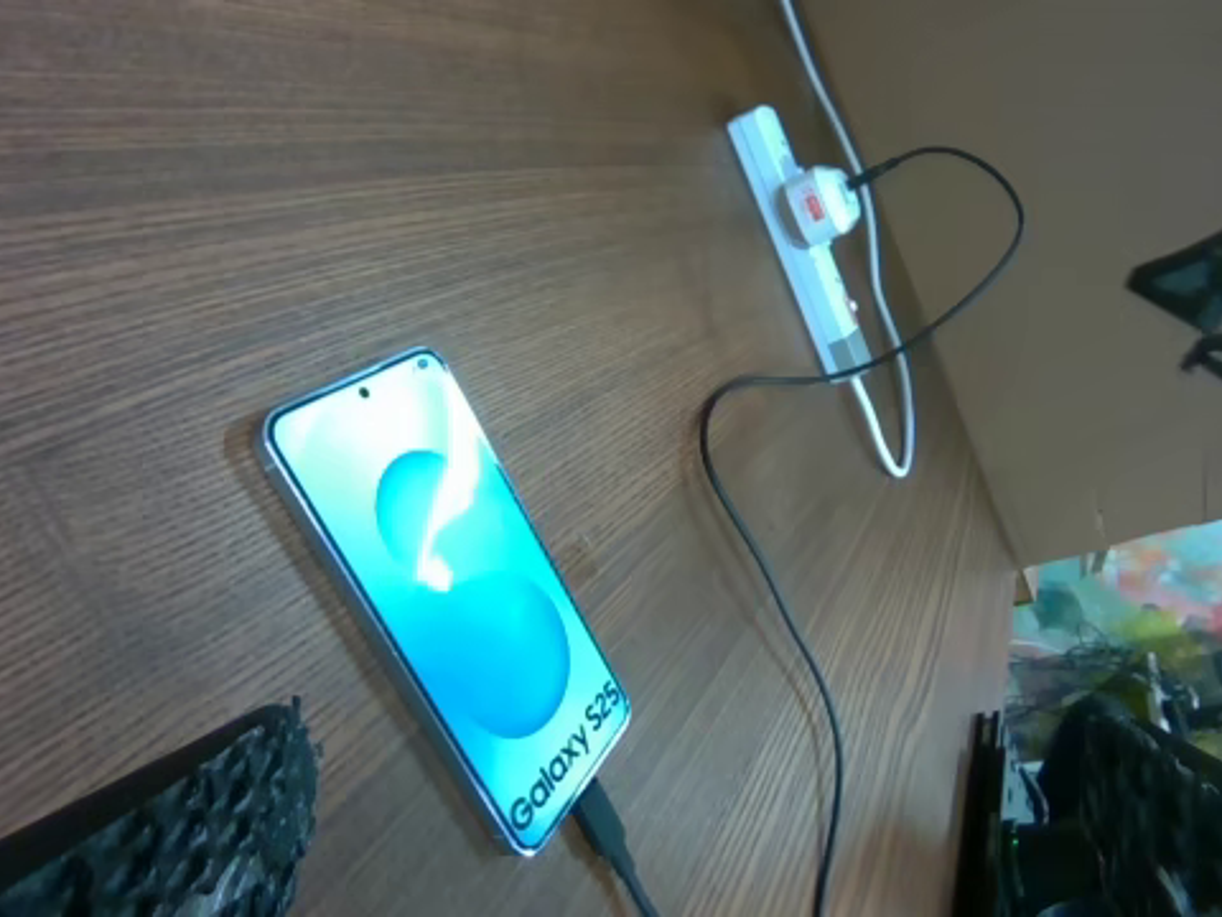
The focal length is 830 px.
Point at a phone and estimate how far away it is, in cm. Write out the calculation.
Location: (375, 449)
Opposite edges: (340, 383), (570, 809)
Size in the image = sqrt((570 - 340)^2 + (809 - 383)^2) = 484 px
Physical size ≈ 14.6 cm
Depth = focal length * physical size / size in the image = 830 * 14.6 / 484 = 25.0 cm
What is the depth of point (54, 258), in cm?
18.3
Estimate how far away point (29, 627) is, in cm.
16.0
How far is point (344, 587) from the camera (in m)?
0.22
